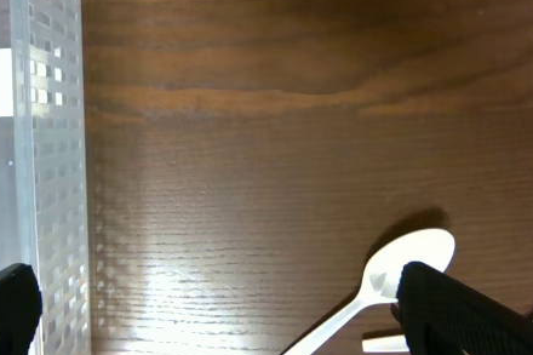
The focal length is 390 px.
Determine the left-right offset of the basket @ (x=51, y=116) from the fingertips.
left 3.4 inches
Estimate the distance between the camera and the basket @ (x=51, y=116).
roughly 8.3 inches
